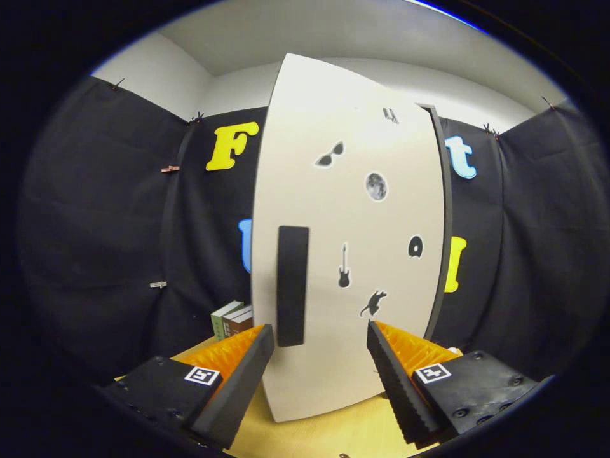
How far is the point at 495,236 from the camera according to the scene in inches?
27.14

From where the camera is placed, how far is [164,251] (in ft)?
2.99

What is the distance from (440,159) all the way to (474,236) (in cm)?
66.9

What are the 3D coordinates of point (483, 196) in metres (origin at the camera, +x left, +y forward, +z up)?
(-0.837, 0.705, 0.192)

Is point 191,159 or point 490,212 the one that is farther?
point 191,159

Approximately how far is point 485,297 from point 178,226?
64.17 inches

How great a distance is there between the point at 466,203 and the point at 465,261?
0.30m

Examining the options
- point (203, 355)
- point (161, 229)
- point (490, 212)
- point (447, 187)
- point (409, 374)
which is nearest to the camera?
point (409, 374)

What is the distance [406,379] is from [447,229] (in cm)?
34.1

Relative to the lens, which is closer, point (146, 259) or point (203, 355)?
point (203, 355)

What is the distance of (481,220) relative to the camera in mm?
709

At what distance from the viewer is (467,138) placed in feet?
2.35

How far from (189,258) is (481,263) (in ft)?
4.74

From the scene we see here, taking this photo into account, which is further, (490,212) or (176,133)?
(176,133)

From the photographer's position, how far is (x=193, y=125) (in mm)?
994

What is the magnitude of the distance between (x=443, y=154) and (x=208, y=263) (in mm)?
1011

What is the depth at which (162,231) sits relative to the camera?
2.998 feet

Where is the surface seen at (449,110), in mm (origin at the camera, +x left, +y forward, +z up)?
(-773, 754, 773)

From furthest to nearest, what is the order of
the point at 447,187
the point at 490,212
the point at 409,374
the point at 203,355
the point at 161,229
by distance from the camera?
the point at 161,229
the point at 490,212
the point at 447,187
the point at 203,355
the point at 409,374

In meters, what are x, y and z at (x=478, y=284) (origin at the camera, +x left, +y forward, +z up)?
(-0.821, 0.706, -0.294)

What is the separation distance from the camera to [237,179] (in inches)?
35.85

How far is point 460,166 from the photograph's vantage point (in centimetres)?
72.9

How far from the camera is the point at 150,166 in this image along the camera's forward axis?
81.2 centimetres
